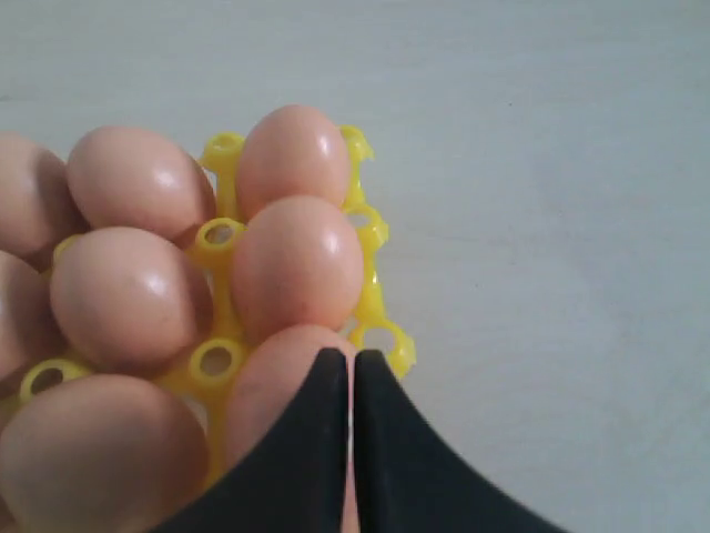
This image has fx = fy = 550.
Less than 7.4 inches between the lens and the spot at (95,62)? True or false?
false
From the spot at (95,62), how far is the spot at (203,366)?
8.9 inches
What's the straight distance from the spot at (63,260) over to the spot at (621,244)?
7.9 inches
For this photo, is the spot at (63,260) or the spot at (314,399) closer to the camera?
the spot at (314,399)
I want to know how far the spot at (203,366) is from the camera.
6.1 inches
Distance between the spot at (314,399) and the spot at (263,295) please
2.4 inches
